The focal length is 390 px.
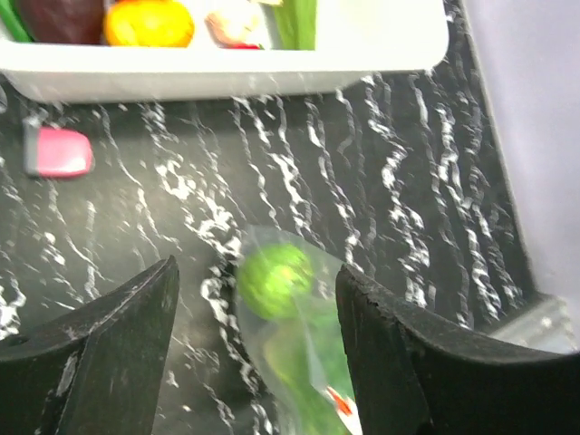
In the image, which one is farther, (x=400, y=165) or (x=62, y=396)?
(x=400, y=165)

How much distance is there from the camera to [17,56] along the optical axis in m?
0.221

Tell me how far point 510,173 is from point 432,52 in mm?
374

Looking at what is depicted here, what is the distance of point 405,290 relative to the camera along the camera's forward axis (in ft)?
1.791

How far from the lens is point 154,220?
39.3 cm

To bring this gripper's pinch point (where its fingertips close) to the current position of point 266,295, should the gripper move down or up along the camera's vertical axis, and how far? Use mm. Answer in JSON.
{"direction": "down", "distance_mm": 48}

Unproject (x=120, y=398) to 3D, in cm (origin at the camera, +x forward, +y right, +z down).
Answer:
(8.8, -4.0, 4.2)

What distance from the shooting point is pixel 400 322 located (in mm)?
88

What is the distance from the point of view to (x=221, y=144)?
43.5 cm

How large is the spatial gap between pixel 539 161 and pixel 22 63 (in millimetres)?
719

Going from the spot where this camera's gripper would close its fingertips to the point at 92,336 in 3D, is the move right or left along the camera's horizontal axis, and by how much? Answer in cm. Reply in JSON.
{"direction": "left", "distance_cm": 2.6}

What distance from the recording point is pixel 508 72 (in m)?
0.666

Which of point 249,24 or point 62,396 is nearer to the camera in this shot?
point 62,396

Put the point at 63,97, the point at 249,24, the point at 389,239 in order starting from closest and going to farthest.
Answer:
the point at 63,97 → the point at 249,24 → the point at 389,239

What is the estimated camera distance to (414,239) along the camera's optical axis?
562 millimetres

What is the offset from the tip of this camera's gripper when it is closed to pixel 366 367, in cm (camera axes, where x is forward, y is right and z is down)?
(-4.3, 3.4, 2.0)

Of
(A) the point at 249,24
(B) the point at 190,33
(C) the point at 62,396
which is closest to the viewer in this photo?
(C) the point at 62,396

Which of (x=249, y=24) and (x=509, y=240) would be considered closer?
(x=249, y=24)

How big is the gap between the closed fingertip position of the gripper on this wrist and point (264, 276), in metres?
0.200

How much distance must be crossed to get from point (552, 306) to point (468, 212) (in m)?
0.251

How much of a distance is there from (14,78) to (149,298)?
0.914 ft

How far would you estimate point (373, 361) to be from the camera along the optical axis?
0.099 meters

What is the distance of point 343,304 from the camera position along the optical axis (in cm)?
13.5

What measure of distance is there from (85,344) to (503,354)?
7.4 cm

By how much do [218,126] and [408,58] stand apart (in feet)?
0.670

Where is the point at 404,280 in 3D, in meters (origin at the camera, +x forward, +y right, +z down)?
(0.547, 0.156, 0.086)

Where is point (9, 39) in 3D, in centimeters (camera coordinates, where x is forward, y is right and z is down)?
(33.2, -25.2, -16.0)
